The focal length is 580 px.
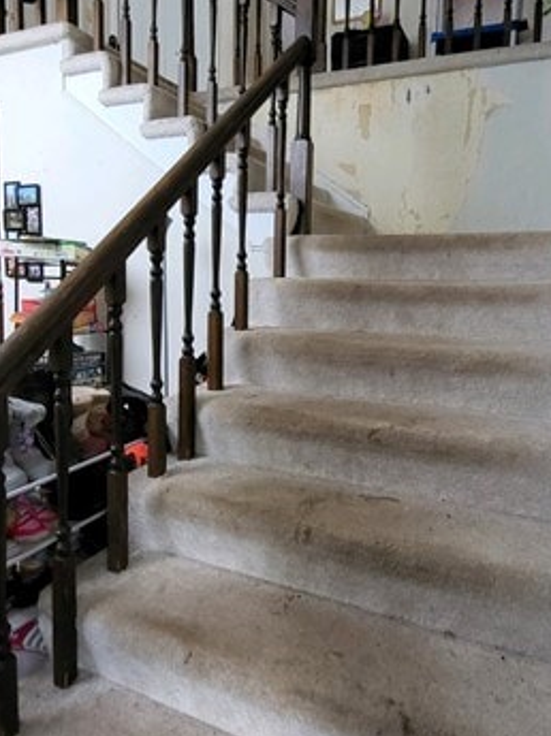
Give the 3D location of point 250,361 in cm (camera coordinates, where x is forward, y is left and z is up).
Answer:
(189, 8, 3)

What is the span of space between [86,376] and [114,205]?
840 millimetres

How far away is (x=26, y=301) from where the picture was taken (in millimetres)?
3010

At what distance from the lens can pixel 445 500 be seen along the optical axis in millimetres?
1448

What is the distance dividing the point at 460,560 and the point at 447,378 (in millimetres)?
573

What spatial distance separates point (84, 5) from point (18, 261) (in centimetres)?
354

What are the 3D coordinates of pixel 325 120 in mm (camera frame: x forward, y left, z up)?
(3058, -274, 1373)

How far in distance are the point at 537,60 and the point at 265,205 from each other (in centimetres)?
150

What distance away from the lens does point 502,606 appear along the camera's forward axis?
1.18 metres

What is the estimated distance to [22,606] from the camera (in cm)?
162

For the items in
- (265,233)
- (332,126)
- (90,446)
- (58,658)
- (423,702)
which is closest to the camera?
(423,702)

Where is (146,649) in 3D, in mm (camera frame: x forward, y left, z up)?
(1254, 265, -562)

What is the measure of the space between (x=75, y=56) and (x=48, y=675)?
2633 millimetres

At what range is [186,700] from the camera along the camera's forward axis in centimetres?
123

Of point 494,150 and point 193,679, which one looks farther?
point 494,150

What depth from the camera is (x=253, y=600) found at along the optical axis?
135 cm

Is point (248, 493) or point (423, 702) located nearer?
point (423, 702)

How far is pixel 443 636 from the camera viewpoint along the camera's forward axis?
124cm

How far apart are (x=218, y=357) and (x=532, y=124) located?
1.94 metres

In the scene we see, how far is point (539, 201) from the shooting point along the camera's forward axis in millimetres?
2721

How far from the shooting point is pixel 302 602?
1342 mm

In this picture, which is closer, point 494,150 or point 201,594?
point 201,594

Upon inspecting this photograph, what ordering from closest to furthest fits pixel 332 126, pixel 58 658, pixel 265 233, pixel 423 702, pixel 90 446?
pixel 423 702, pixel 58 658, pixel 90 446, pixel 265 233, pixel 332 126
